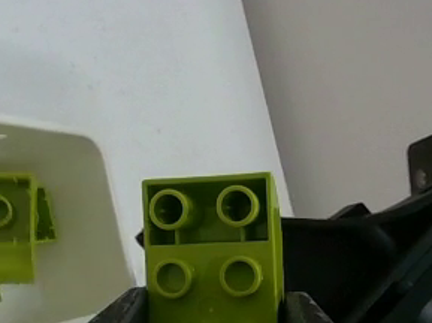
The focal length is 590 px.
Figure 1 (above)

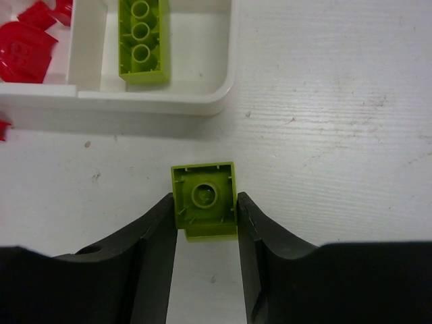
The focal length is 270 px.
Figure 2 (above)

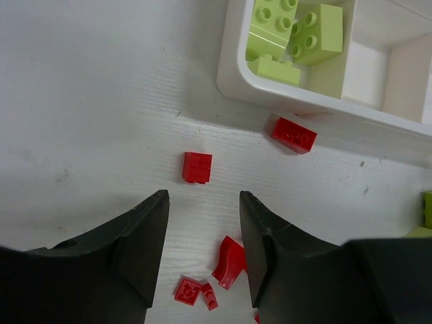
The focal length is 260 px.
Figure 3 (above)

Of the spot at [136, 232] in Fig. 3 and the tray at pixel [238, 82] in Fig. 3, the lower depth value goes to the spot at [136, 232] in Fig. 3.
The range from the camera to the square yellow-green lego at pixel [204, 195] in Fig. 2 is 13.8 centimetres.
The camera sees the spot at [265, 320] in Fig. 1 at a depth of 13.4 centimetres.
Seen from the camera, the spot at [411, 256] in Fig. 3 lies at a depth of 3.3 centimetres.
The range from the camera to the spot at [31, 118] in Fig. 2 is 21.8 centimetres.
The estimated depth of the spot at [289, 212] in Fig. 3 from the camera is 22.4 centimetres.
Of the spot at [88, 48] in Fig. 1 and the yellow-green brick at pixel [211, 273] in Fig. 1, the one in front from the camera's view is the yellow-green brick at pixel [211, 273] in Fig. 1.
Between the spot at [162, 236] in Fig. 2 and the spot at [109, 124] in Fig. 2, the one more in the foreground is the spot at [162, 236] in Fig. 2.
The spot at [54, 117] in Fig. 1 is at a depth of 38.8 centimetres.
